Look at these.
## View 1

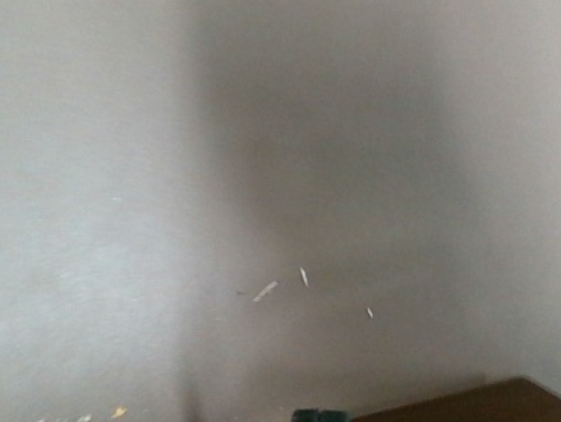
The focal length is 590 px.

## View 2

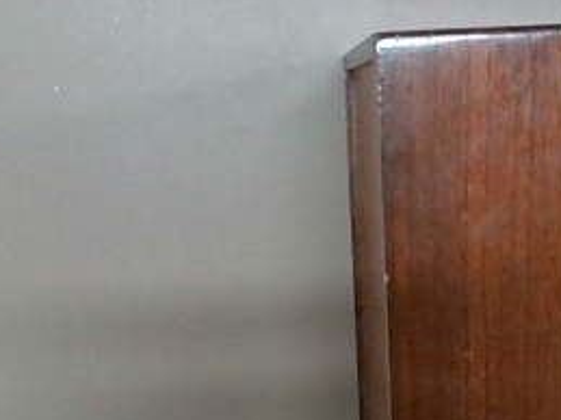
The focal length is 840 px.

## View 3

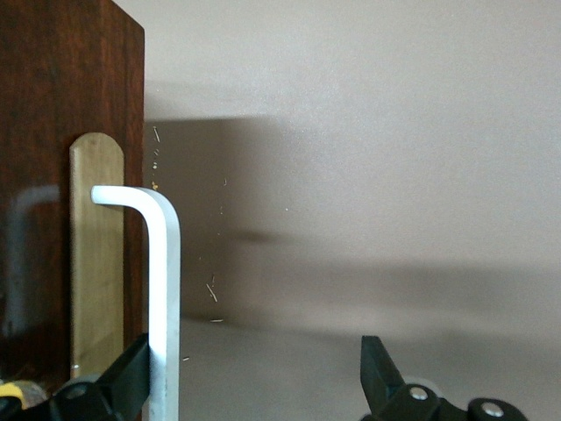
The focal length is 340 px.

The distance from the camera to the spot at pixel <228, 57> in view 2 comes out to 0.585 m.
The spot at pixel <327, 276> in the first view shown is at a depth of 0.349 m.
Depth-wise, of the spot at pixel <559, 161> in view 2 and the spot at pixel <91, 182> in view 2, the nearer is the spot at pixel <559, 161> in view 2.
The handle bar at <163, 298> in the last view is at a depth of 0.132 m.
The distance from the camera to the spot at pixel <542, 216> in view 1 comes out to 0.370 m.
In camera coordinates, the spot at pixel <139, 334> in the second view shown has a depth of 0.610 m.
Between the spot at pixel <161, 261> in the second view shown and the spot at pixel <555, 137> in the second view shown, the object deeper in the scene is the spot at pixel <161, 261> in the second view shown.
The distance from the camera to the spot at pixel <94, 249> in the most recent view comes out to 0.147 m.
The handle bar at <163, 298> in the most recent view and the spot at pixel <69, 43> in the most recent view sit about 0.112 m from each other.
